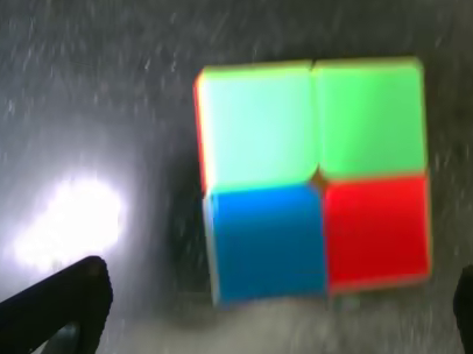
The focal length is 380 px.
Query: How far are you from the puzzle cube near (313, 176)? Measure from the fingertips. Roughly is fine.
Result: about 0.03 meters
